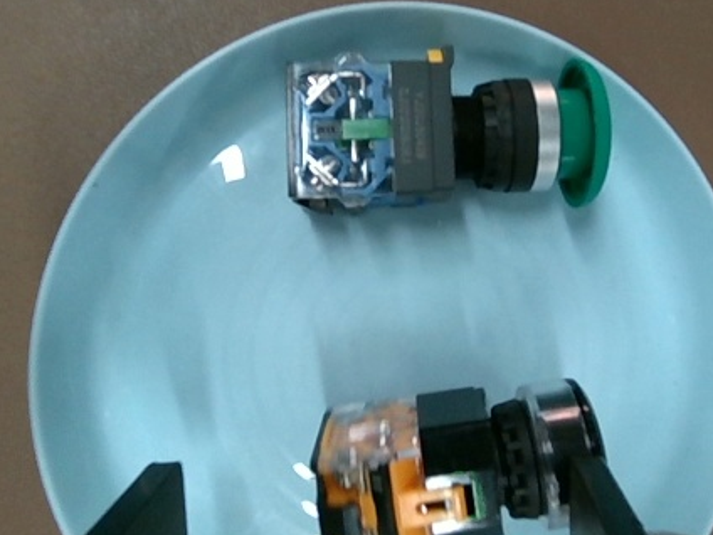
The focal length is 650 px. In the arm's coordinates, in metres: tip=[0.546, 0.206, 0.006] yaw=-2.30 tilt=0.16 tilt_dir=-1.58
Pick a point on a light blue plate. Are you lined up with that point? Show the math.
Light blue plate: pixel (209, 315)
Where the gripper would land: (381, 472)
Gap right in the picture ≈ -0.045 m
Gap up in the picture ≈ 0.039 m
Picture right, in the arm's axes = (cos(yaw), sin(yaw)) = (cos(-2.30), sin(-2.30)) = (-0.666, -0.746)
Picture up, in the arm's axes = (-sin(yaw), cos(yaw)) = (0.746, -0.666)
Move = gap right × picture right + gap up × picture up = -0.045 × (-0.666, -0.746) + 0.039 × (0.746, -0.666) = (0.059, 0.008) m
Target = tip + move = (0.546, 0.206) + (0.059, 0.008) = (0.605, 0.214) m
Distance to move = √(0.059² + 0.008²) = 0.060 m
Lined up (within 0.02 m)? 0.060 ≥ 0.02, so no
